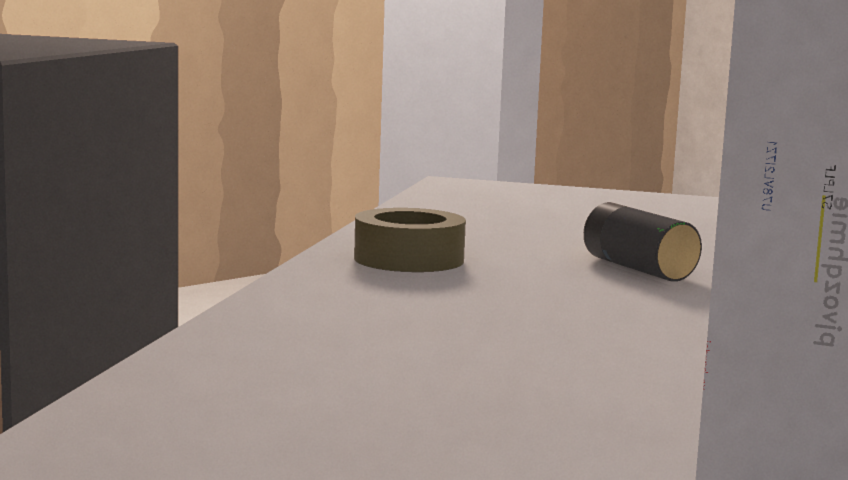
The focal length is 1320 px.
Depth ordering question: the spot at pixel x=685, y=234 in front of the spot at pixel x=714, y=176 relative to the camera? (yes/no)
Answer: yes
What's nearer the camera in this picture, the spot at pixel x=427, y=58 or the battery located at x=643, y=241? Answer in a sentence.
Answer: Out of the spot at pixel x=427, y=58 and the battery located at x=643, y=241, closest to the camera is the battery located at x=643, y=241.
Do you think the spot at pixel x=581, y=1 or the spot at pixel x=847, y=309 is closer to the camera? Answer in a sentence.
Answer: Comparing the spot at pixel x=581, y=1 with the spot at pixel x=847, y=309, the nearer to the camera is the spot at pixel x=847, y=309.
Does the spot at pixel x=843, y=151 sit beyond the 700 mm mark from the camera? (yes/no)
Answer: no
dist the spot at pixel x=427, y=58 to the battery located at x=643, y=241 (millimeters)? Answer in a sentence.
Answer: The direct distance between the spot at pixel x=427, y=58 and the battery located at x=643, y=241 works out to 1776 mm.
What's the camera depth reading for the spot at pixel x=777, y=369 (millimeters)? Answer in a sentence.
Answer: The depth of the spot at pixel x=777, y=369 is 298 mm.
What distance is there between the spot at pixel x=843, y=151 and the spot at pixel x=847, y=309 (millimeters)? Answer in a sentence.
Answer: The segment joining the spot at pixel x=843, y=151 and the spot at pixel x=847, y=309 has a length of 35 mm.
